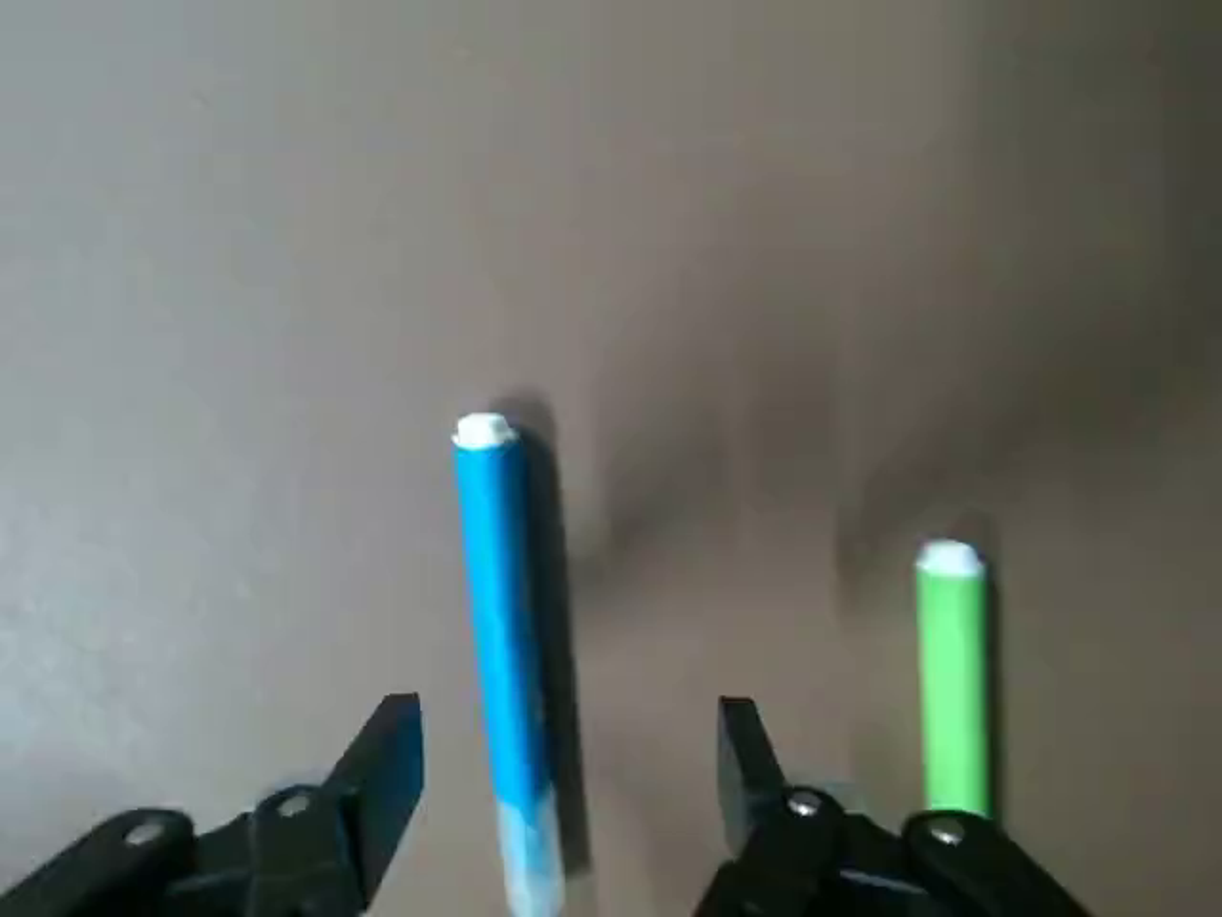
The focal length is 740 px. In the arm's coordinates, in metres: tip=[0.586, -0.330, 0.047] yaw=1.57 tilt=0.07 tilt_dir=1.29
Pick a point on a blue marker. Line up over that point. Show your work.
Blue marker: pixel (501, 610)
Spot straight below the gripper: (571, 652)
Error right in the picture ≈ -0.017 m
Error up in the picture ≈ 0.015 m
Picture right, in the arm's axes = (cos(yaw), sin(yaw)) = (cos(1.57), sin(1.57)) = (0.001, 1.000)
Picture up, in the arm's axes = (-sin(yaw), cos(yaw)) = (-1.000, 0.001)
Move = error right × picture right + error up × picture up = -0.017 × (0.001, 1.000) + 0.015 × (-1.000, 0.001) = (-0.015, -0.017) m
Target = tip + move = (0.586, -0.330) + (-0.015, -0.017) = (0.571, -0.347) m
Distance to move = √((-0.015)² + (-0.017)²) = 0.023 m
Lined up before moving (within 0.02 m)? 0.023 ≥ 0.02, so no
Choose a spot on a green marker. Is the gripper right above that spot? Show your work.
Green marker: pixel (953, 688)
Spot straight below the gripper: (571, 652)
Error right in the picture ≈ 0.099 m
Error up in the picture ≈ -0.011 m
Picture right, in the arm's axes = (cos(yaw), sin(yaw)) = (cos(1.57), sin(1.57)) = (0.001, 1.000)
Picture up, in the arm's axes = (-sin(yaw), cos(yaw)) = (-1.000, 0.001)
Move = error right × picture right + error up × picture up = 0.099 × (0.001, 1.000) + (-0.011) × (-1.000, 0.001) = (0.011, 0.099) m
Target = tip + move = (0.586, -0.330) + (0.011, 0.099) = (0.597, -0.231) m
Distance to move = √(0.011² + 0.099²) = 0.100 m
Lined up (within 0.02 m)? 0.100 ≥ 0.02, so no
